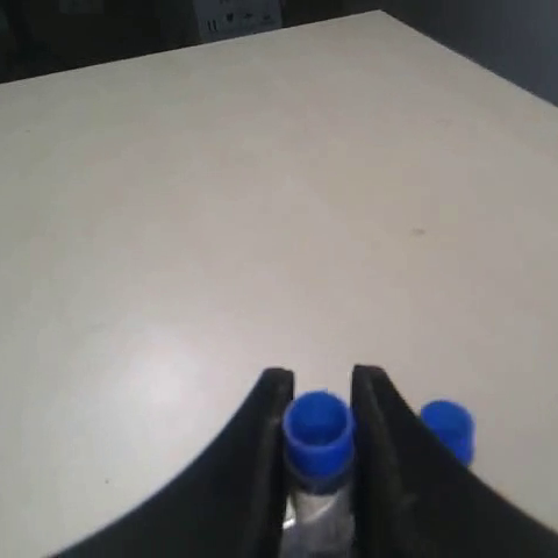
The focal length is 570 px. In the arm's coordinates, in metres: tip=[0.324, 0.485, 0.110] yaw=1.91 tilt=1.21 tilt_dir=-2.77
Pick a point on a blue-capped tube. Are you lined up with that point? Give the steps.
Blue-capped tube: pixel (315, 427)
Going straight down, the gripper lands: below the image
Error right in the image ~ -0.001 m
Error up in the image ~ -0.015 m, ignoring height (the point only appears above the landing spot because of the viewpoint)
Image right, in the arm's axes = (cos(yaw), sin(yaw)) = (cos(1.91), sin(1.91)) = (-0.333, 0.943)
Image up, in the arm's axes = (-sin(yaw), cos(yaw)) = (-0.943, -0.333)
Move = error right * image right + error up * image up = -0.001 * (-0.333, 0.943) + (-0.015) * (-0.943, -0.333) = (0.014, 0.004) m
Target = tip + move = (0.324, 0.485) + (0.014, 0.004) = (0.338, 0.489) m
Length of the move = sqrt(0.014**2 + 0.004**2) = 0.015 m
Lined up (within 0.02 m)? 0.015 < 0.02, so yes
